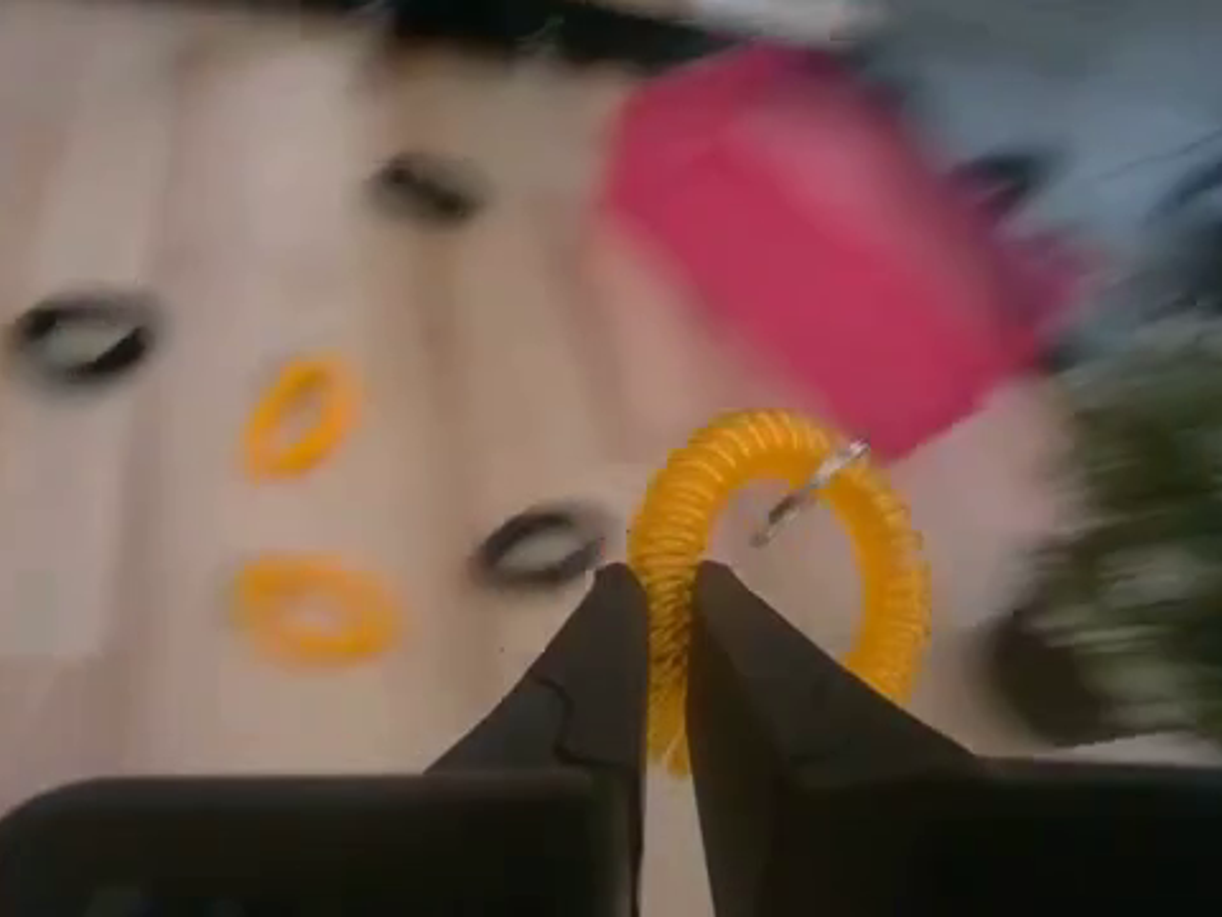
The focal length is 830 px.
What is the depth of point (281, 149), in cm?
45.0
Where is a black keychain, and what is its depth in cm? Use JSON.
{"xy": [113, 309], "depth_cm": 35.8}
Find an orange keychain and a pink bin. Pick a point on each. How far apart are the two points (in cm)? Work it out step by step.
Orange keychain: at (311, 378), depth ≈ 37.2 cm
Pink bin: at (780, 192), depth ≈ 57.2 cm
Offset across the image ≈ 30.0 cm
Depth offset = 57.2 - 37.2 = 20.0 cm
Total distance = √(offset across the image² + depth offset²) = √(30.0² + 20.0²) = 36.1 cm
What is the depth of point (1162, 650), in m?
0.255
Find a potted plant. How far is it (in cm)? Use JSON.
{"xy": [1205, 622], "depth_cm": 24.9}
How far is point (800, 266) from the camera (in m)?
0.530
